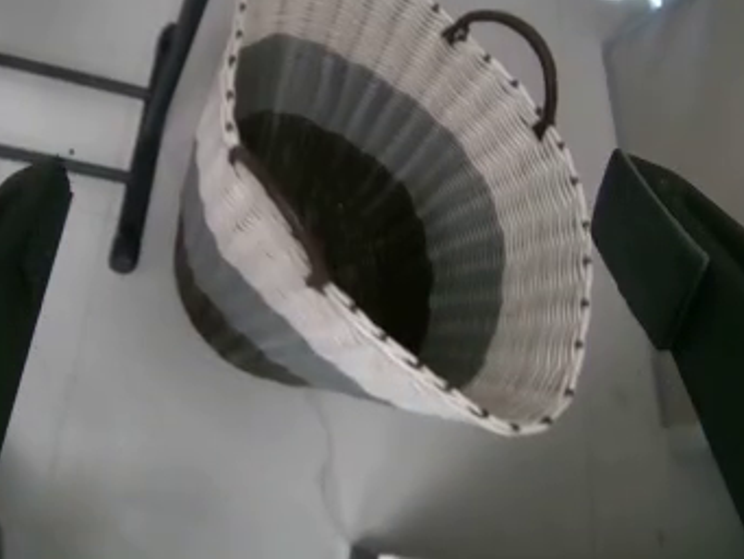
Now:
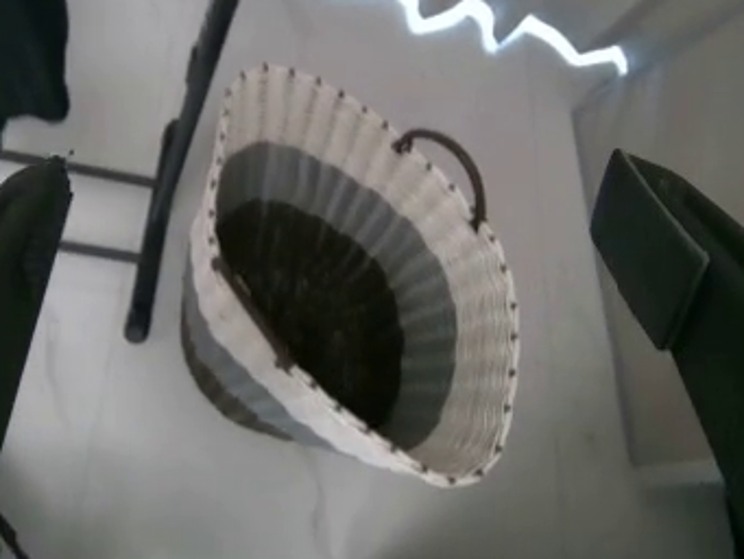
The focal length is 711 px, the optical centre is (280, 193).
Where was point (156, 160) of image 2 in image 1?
[148, 70]
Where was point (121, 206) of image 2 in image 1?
[108, 118]
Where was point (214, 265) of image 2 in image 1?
[233, 156]
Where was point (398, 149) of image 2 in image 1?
[449, 38]
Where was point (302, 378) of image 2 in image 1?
[339, 299]
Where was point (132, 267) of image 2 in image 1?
[119, 186]
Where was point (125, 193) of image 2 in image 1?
[113, 104]
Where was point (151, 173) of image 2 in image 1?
[143, 83]
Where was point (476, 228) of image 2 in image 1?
[541, 134]
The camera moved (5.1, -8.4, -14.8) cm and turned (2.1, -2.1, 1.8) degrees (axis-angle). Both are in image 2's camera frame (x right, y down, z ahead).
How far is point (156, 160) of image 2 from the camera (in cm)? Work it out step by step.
In image 1: (148, 70)
Lens distortion: small
With the camera's turn undone = (148, 70) rotated by (-2.1, 2.1, -1.8) degrees = (172, 101)
Parallax in y = 101 - 160 = -59 px
Pixels from centre = 101 - 193 = -92 px
Depth = (focal length · move down - pixels from centre · move ahead) / parallax = (711 · (-8.4) - (-92) · (-14.8)) / (-59) = (-5972.4 - 1361.6) / (-59) = -7334 / (-59) = 124.3 cm
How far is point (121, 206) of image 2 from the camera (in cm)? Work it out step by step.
In image 1: (108, 118)
Lens distortion: small
With the camera's turn undone = (108, 118) rotated by (-2.1, 2.1, -1.8) degrees = (134, 150)
Parallax in y = 150 - 206 = -56 px
Pixels from centre = 150 - 193 = -43 px
Depth = (focal length · move down - pixels from centre · move ahead) / parallax = (711 · (-8.4) - (-43) · (-14.8)) / (-56) = (-5972.4 - 636.4) / (-56) = -6608.8 / (-56) = 118.0 cm
